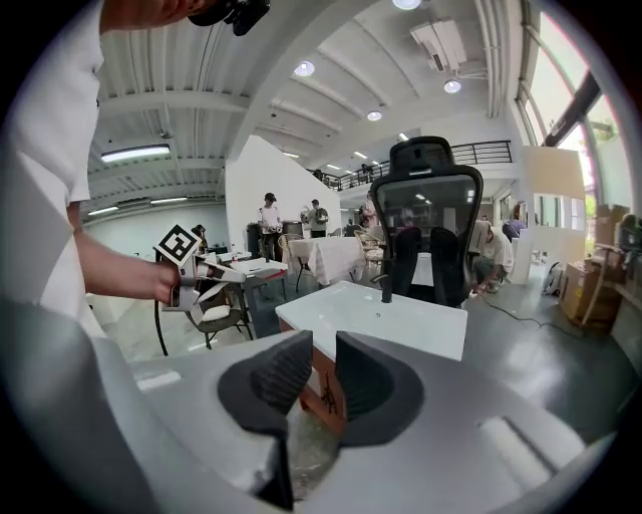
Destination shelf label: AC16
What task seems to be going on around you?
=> No clear task can be made out, though a person beside you is holding a device with a black-and-white square marker.
Compare the depth of pixel x=319, y=161 and the spot seen at x=401, y=324. Which is farther?
=> pixel x=319, y=161
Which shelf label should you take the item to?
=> AC16
Which one is farther, camera-wise: pixel x=384, y=138 or pixel x=418, y=219?
=> pixel x=384, y=138
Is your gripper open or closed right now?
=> It is partly open, with a gap between the two jaws.
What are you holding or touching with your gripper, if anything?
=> Nothing
Of the two, pixel x=218, y=160 and pixel x=289, y=178, which is closest to the camera?
=> pixel x=218, y=160
